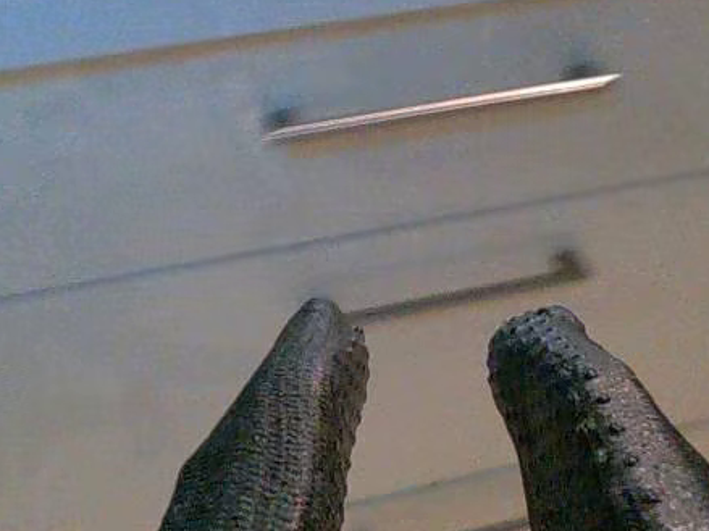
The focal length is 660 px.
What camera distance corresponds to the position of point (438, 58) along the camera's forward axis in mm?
334

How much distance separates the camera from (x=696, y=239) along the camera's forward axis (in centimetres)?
41.6

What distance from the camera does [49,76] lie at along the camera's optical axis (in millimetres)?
317

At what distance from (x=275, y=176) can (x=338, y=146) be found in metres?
0.038

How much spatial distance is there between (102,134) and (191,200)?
55mm

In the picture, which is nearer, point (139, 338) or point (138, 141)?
point (138, 141)

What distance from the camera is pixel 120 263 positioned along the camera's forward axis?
1.221 ft

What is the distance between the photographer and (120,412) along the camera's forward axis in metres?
0.425

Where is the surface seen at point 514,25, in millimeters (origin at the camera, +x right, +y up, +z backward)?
(82, 124, -330)

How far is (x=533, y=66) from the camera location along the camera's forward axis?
342 mm

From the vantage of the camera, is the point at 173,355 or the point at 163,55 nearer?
the point at 163,55

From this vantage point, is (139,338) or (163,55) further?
(139,338)

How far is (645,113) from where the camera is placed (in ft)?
1.198

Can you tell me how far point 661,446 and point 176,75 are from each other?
0.306 m

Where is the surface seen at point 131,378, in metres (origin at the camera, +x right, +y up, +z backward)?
(-0.139, -0.071, -0.412)

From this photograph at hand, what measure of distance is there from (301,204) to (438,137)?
85 millimetres

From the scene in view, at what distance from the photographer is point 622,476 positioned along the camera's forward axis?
0.062 m
